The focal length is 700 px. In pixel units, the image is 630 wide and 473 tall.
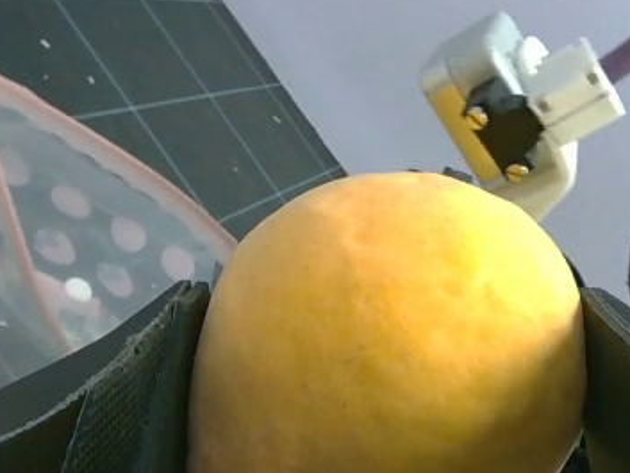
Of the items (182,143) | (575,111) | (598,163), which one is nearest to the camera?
(575,111)

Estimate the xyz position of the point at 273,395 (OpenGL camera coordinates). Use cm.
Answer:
(-0.6, -2.5, -11.2)

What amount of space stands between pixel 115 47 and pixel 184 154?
10.3 cm

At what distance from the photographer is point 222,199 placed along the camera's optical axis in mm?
574

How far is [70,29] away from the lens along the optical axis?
1.804ft

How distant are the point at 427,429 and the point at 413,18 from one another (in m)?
0.69

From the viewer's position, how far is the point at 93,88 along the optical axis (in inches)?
20.92

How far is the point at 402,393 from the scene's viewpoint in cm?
10.7

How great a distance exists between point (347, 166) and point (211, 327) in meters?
0.65

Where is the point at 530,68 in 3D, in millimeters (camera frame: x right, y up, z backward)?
(59, 46, -186)

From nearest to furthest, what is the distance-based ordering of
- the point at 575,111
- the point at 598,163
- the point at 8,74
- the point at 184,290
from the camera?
the point at 184,290
the point at 575,111
the point at 8,74
the point at 598,163

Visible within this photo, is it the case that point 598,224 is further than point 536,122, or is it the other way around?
point 598,224

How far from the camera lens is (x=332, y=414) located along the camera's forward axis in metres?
0.11

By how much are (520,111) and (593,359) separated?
0.262ft

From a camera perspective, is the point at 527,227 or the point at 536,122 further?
the point at 536,122

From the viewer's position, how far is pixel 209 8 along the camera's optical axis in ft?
2.40

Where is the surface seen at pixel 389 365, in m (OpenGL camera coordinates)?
(0.012, -0.020, -0.108)

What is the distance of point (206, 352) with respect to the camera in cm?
12.6

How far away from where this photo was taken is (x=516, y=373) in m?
0.11

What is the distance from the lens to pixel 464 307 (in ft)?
0.36

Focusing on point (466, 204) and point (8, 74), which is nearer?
point (466, 204)

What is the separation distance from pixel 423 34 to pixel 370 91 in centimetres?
8.8

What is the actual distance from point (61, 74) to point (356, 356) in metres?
0.47
